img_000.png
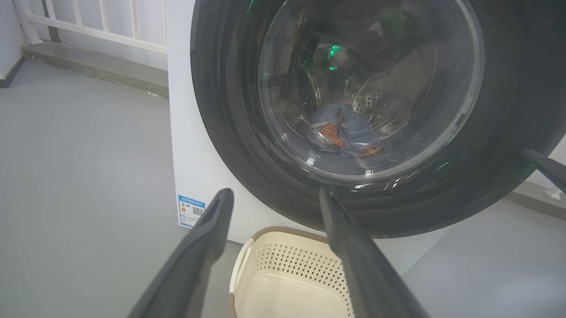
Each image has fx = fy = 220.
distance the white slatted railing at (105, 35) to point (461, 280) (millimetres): 1913
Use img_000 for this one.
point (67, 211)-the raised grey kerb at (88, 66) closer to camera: point (67, 211)
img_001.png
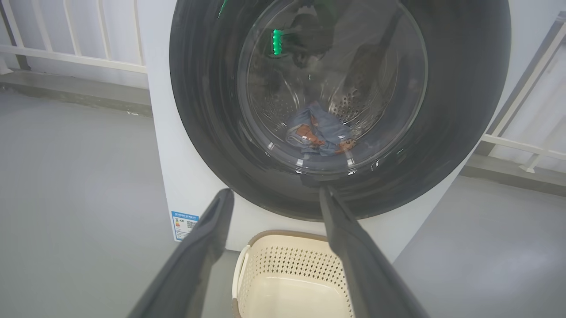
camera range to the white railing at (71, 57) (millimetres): 1058
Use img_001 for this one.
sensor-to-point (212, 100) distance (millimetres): 346
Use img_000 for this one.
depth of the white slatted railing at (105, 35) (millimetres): 1085
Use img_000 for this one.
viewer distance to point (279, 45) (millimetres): 315
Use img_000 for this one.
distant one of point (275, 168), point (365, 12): point (275, 168)
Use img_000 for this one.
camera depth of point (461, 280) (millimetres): 669
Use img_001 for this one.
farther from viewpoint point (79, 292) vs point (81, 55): point (81, 55)
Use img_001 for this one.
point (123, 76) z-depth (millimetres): 1162
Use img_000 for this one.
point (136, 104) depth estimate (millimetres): 1058
